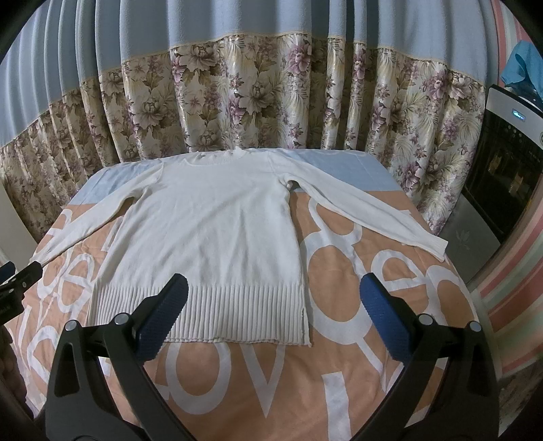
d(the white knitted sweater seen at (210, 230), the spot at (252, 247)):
3.4 in
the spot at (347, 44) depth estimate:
20.1 in
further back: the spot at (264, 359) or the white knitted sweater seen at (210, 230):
The white knitted sweater seen at (210, 230)
